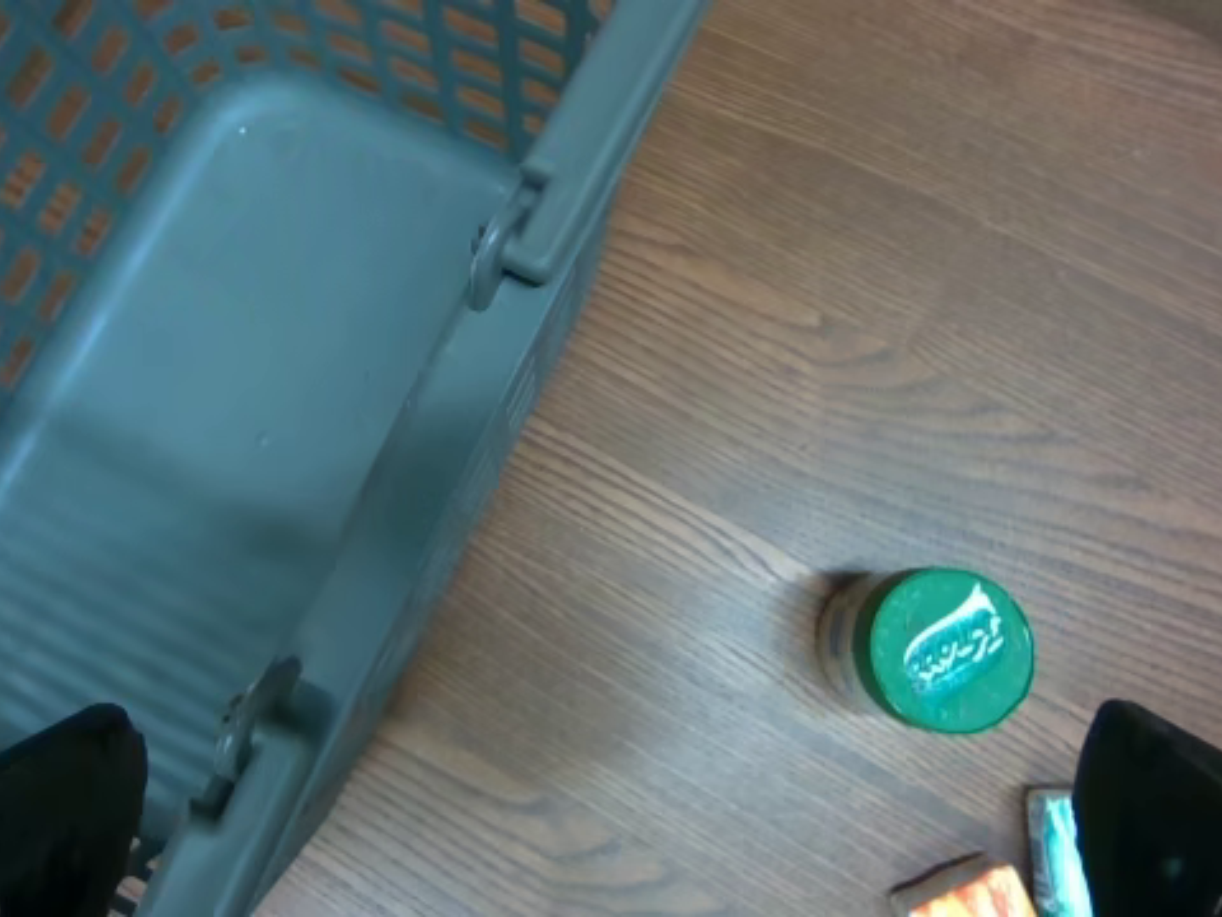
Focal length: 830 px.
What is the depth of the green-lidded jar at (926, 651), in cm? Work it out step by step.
Real size ~ 6.2 cm
Edge pixels: (926, 569), (926, 729)
Size in the image = 729 - 569 = 160 px
Distance from the camera = focal length * real size / size in the image = 830 * 6.2 / 160 = 32.2 cm
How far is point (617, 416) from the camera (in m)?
0.432
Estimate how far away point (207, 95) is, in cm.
44.1
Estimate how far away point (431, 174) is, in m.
0.447
